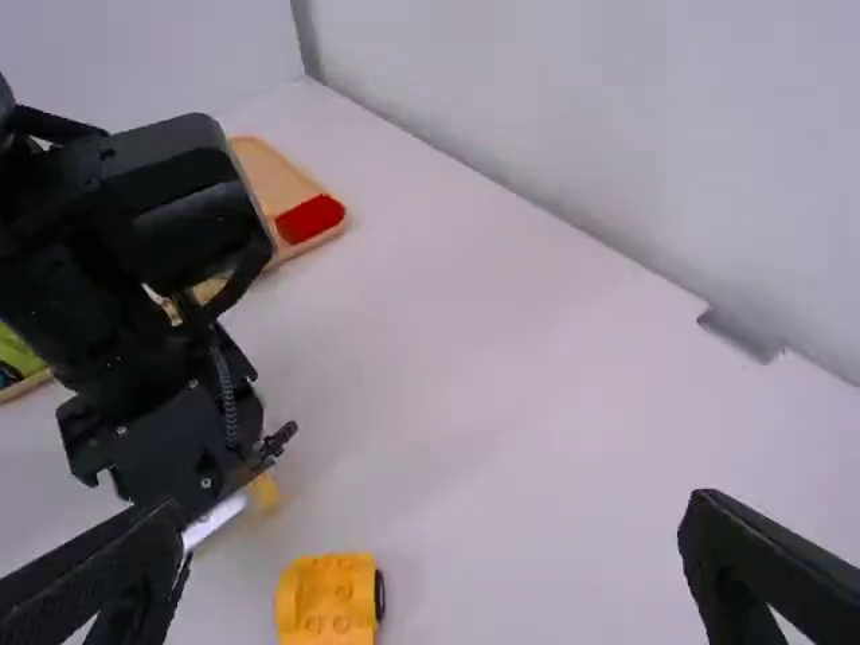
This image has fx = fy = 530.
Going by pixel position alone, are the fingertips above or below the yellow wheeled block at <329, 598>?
Above
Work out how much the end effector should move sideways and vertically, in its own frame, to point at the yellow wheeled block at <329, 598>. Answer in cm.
Left 5.8 cm, then down 19.1 cm
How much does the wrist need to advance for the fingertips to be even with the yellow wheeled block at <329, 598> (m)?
0.128 m
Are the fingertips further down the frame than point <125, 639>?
No
